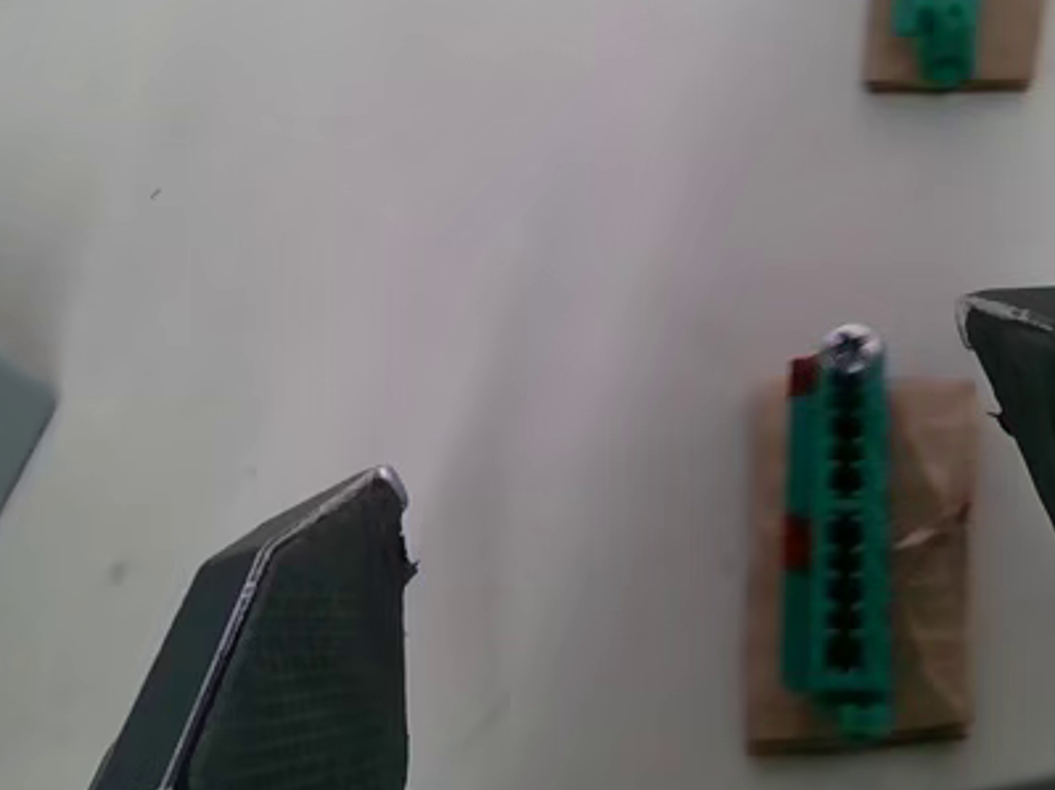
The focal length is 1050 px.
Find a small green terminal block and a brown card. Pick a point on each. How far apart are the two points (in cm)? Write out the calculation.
Small green terminal block: at (839, 646), depth ≈ 11.7 cm
Brown card: at (932, 416), depth ≈ 13.0 cm
Difference across the image ≈ 2.9 cm
Depth difference = 13.0 − 11.7 = 1.3 cm
Straight-line distance = √(difference across the image² + depth difference²) = √(2.9² + 1.3²) = 3.2 cm
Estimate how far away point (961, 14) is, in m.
0.15
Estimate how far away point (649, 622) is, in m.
0.12
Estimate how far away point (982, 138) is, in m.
0.15
